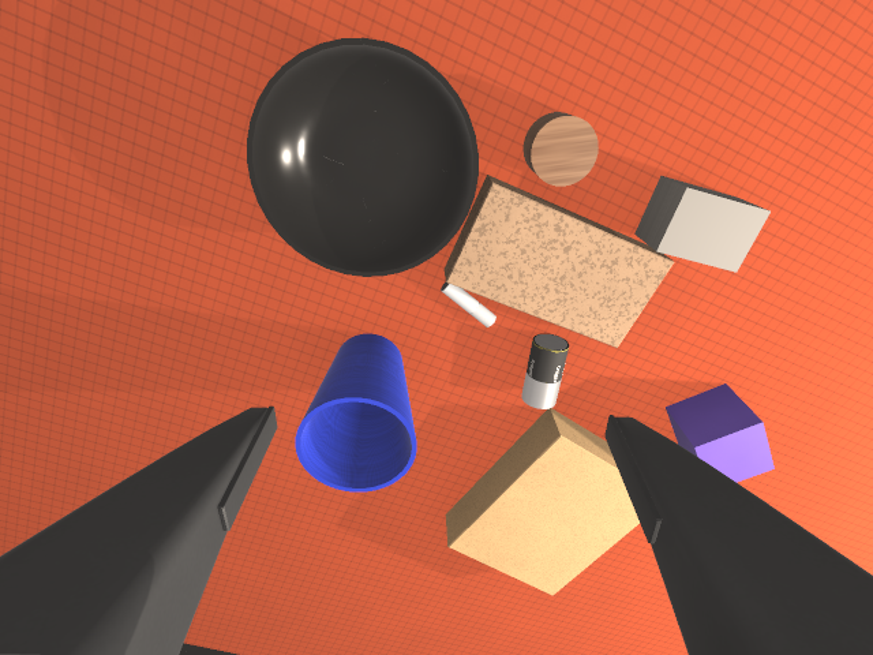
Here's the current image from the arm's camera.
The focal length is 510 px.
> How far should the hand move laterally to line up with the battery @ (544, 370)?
7.1 cm to the right
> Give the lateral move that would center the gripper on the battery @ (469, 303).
1.7 cm to the right
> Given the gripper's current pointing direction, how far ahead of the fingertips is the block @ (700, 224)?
about 20.8 cm
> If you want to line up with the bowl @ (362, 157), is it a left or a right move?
left
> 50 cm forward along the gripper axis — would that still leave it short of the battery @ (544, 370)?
nope
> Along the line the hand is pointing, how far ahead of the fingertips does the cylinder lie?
about 21.5 cm
